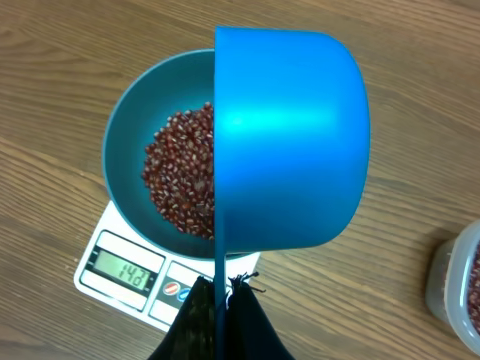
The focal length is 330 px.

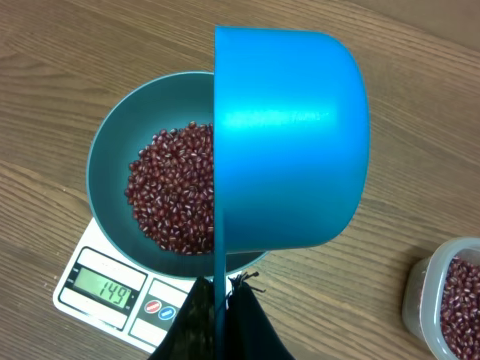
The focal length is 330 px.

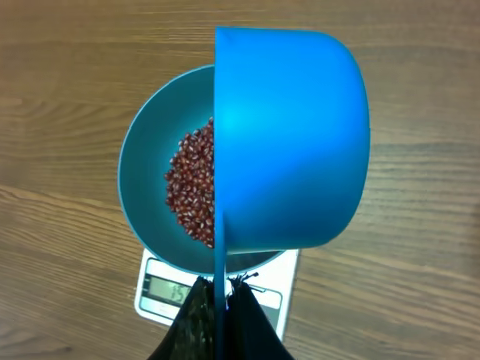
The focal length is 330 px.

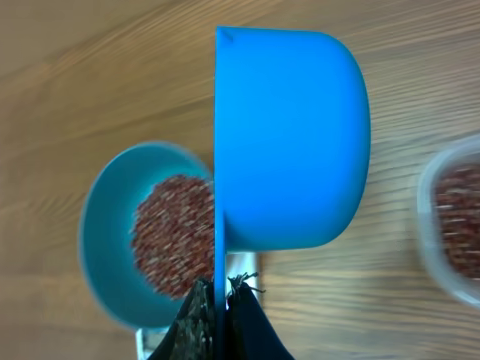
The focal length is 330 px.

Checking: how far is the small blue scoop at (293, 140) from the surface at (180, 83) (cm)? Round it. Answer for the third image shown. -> 22 centimetres
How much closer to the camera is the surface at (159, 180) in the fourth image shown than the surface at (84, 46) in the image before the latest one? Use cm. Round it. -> 8 centimetres
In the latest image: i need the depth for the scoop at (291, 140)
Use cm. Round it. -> 8 centimetres
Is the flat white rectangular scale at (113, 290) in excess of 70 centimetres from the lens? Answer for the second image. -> no
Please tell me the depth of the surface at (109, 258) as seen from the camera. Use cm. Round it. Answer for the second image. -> 30 centimetres
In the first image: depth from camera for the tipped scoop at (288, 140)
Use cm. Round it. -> 9 centimetres
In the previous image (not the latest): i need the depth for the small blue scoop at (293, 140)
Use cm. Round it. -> 8 centimetres
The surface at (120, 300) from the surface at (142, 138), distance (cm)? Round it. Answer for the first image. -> 15 centimetres
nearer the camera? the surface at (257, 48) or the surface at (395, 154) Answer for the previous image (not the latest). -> the surface at (257, 48)
